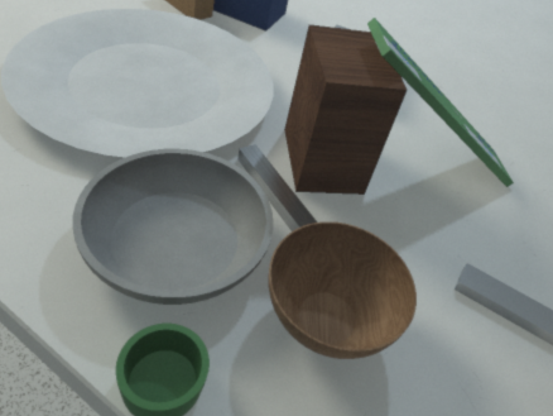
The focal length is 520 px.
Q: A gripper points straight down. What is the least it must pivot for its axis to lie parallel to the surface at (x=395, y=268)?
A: 12 deg
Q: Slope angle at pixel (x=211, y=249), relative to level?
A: 0 deg
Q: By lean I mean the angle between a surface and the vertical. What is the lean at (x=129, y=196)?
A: 53 deg
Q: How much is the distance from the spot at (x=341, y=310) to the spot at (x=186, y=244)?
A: 12 centimetres
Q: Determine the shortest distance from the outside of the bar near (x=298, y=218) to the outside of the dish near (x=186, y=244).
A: 2 centimetres
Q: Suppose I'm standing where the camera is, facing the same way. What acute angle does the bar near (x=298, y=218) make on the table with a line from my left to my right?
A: 58 deg
